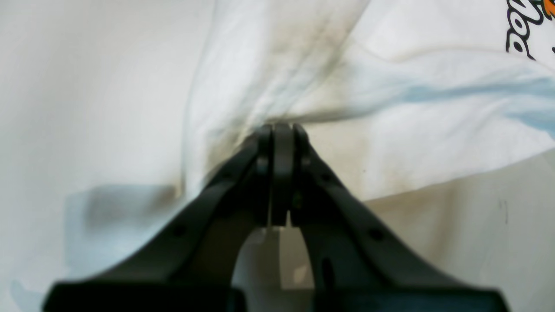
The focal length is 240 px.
i need the depth for point (467, 230)
Measure in cm. Number only.
14.6

How far off is point (403, 175) from whoever took this picture? Measure in cm. Number only.
13.9

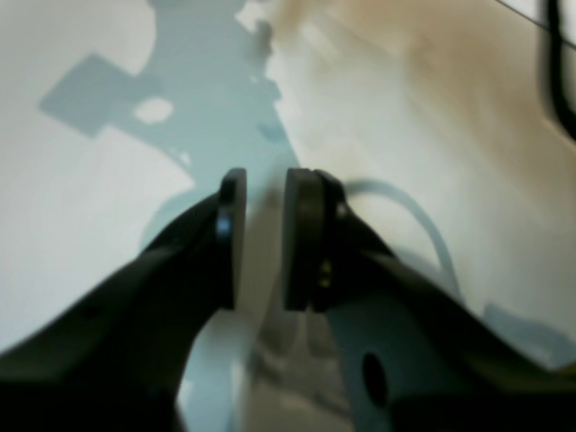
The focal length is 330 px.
i need the depth for point (32, 362)
Measure in cm. Number only.
4.7

How far off is point (272, 259) from whoever took this picture? Measure in cm. Number only.
17.1

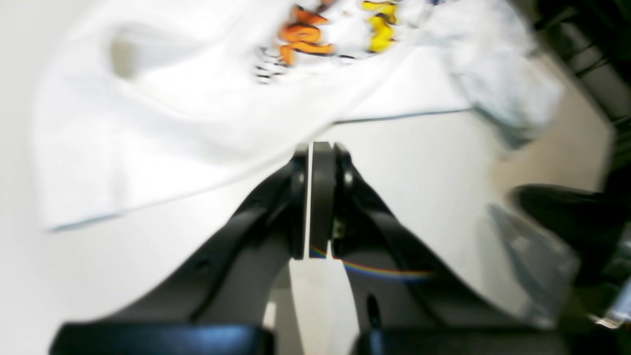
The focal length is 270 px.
i need the depth for point (119, 74)
Measure in cm. Number only.
24.0

How far off is point (92, 54) from whoever took this picture? Measure in cm. Number only.
23.8

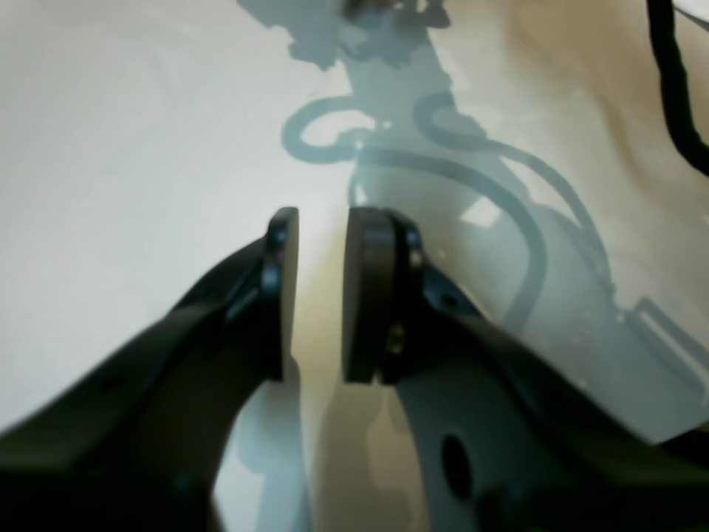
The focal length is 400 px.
i need the depth for point (514, 62)
Measure in cm. Number only.
22.9

How far off is point (498, 192) from whoever took this picture? Measure in cm. Number only.
20.2

